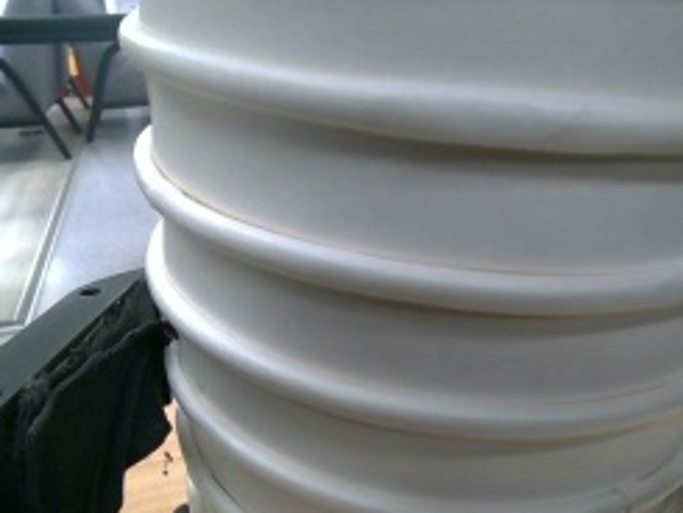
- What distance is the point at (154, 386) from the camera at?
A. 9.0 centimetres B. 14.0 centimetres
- A.
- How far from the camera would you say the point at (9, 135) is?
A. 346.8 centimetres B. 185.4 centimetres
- A.
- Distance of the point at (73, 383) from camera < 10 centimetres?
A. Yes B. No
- A.
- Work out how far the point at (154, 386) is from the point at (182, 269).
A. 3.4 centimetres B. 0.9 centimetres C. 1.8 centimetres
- A.
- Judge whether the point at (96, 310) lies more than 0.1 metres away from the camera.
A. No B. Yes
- A.
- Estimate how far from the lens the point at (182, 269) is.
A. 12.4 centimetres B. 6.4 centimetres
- B.
